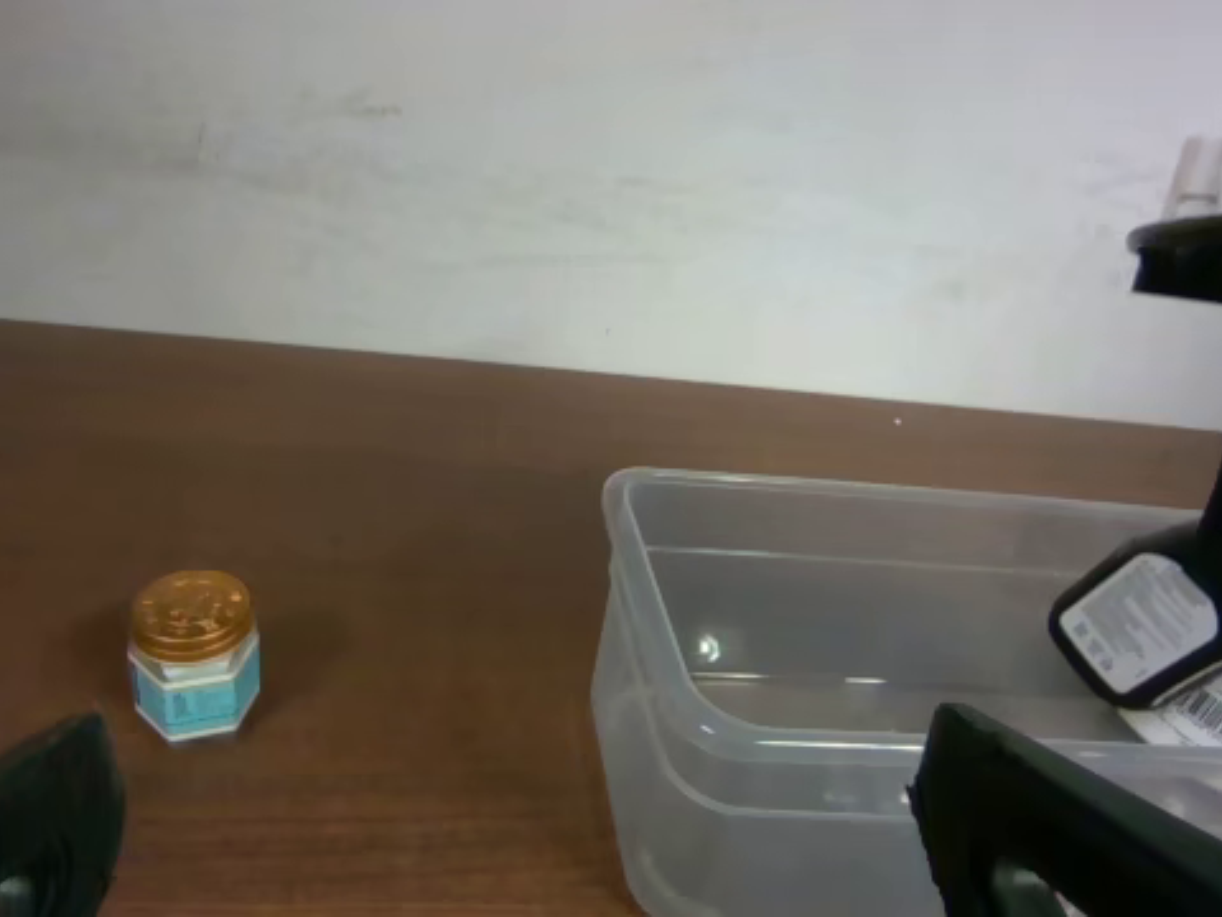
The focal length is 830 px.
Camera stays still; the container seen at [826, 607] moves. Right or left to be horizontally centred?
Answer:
Left.
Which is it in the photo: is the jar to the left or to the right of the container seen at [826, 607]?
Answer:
Left.
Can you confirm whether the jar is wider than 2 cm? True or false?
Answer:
True.
